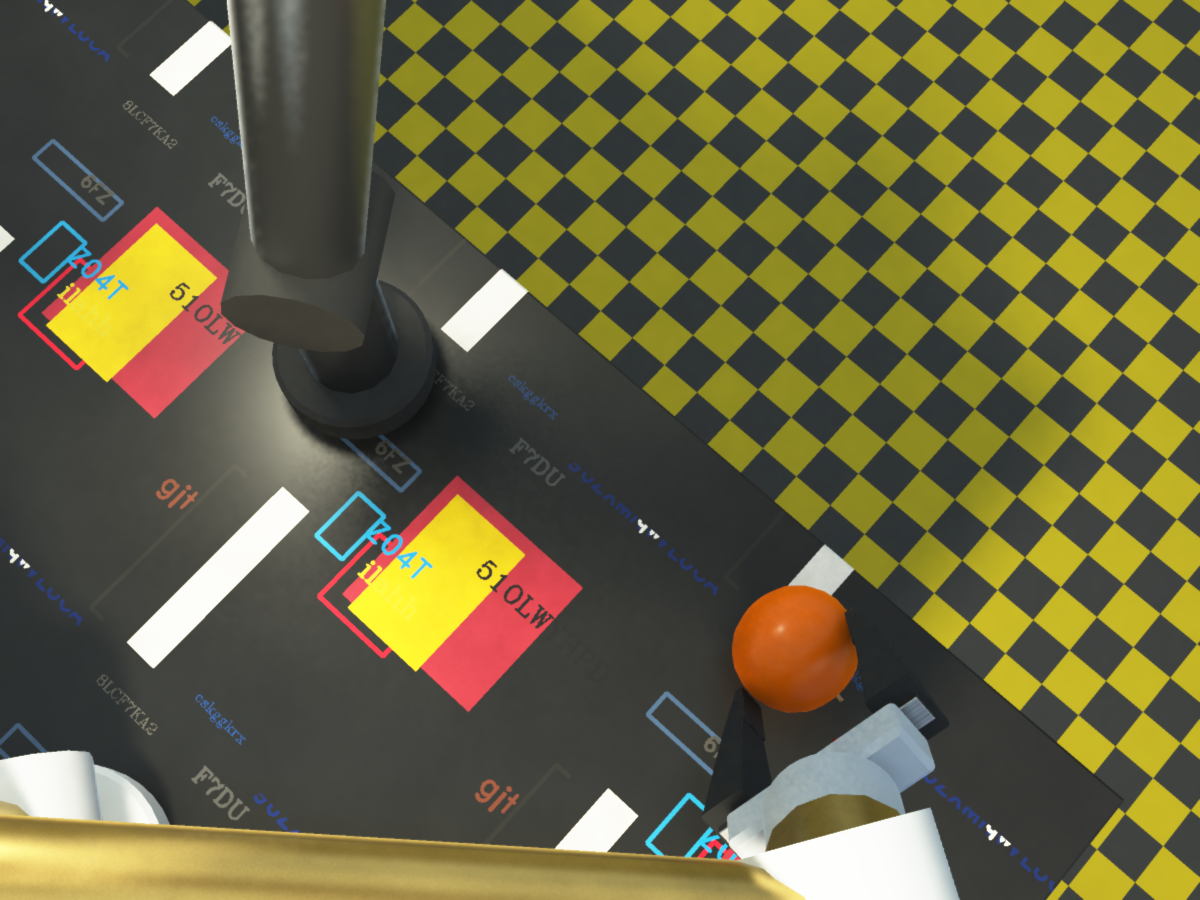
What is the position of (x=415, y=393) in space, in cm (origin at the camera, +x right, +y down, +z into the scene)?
(-12.3, -3.8, 101.5)

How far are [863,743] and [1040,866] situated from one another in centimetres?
27.8

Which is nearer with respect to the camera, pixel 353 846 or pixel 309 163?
pixel 353 846

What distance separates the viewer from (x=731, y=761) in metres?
0.84

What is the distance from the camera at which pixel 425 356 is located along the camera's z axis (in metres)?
1.02

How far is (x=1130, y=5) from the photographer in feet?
6.76

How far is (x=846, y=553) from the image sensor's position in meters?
1.84

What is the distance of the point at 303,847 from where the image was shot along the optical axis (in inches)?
22.25

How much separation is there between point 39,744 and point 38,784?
152 mm

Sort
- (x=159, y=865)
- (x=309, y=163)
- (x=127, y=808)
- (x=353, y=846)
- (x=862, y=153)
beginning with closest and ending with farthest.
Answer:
(x=159, y=865) → (x=353, y=846) → (x=309, y=163) → (x=127, y=808) → (x=862, y=153)

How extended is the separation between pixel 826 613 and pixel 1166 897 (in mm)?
1068

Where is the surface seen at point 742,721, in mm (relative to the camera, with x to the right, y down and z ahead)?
(82, 157, 878)

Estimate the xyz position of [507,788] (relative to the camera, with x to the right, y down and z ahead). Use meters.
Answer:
(-0.059, 0.217, 0.973)

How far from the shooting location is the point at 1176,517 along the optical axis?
185.7 cm

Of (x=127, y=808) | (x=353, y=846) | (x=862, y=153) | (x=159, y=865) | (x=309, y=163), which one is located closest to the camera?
(x=159, y=865)

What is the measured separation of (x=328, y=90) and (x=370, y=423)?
0.41 meters

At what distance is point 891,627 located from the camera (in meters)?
1.00

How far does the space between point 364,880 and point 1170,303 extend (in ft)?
5.38

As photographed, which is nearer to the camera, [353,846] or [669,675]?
[353,846]

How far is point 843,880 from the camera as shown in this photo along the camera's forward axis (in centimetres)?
61.7

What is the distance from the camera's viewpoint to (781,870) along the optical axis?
626 millimetres

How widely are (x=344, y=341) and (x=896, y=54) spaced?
1.37 metres

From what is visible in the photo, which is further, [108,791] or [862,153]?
[862,153]
